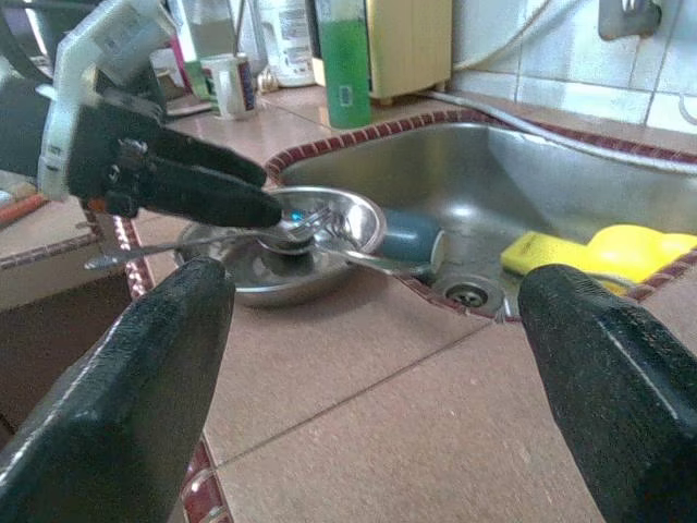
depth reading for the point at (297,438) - 19 centimetres.
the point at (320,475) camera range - 18 centimetres.
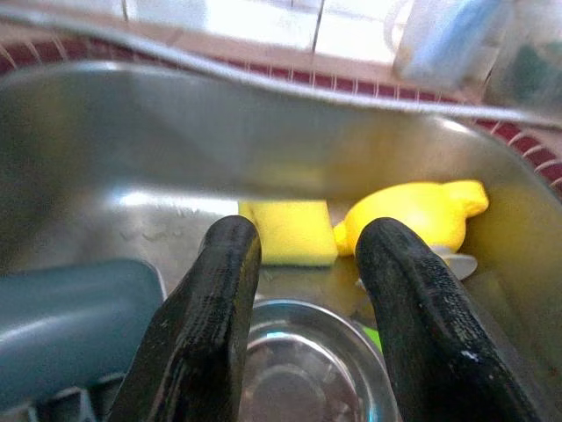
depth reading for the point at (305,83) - 28 centimetres.
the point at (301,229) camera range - 32 centimetres.
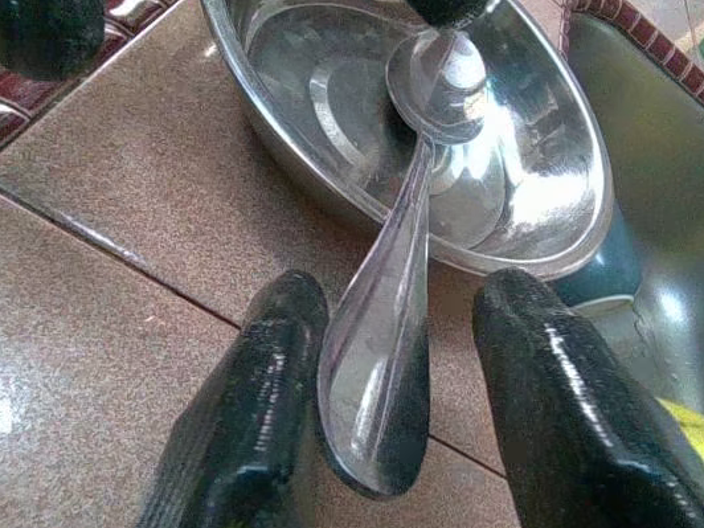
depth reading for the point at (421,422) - 9 centimetres.
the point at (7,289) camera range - 10 centimetres.
